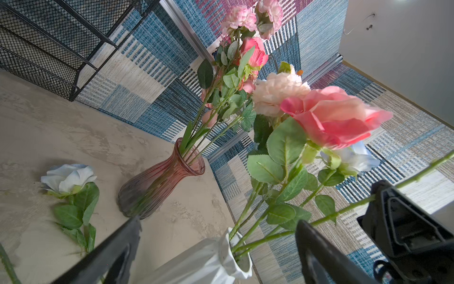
If the gripper has to avoid the pale rose at [240, 17], which way should it move vertically in the image, up or down? Return JSON.
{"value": "down"}
Toward the pale rose at [240, 17]: must the pink rose at [338, 120] shift left or right in the frame? Return JSON.
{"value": "left"}
If the gripper picked up the pink rose at [338, 120], would it bring it closer to the camera or farther from the camera to place it at the pale rose at [240, 17]? Return JSON.
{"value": "farther"}
Down or up in the picture: which way must the pale rose at [240, 17] go to end up at the pink rose at [338, 120]? Return JSON.
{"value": "down"}
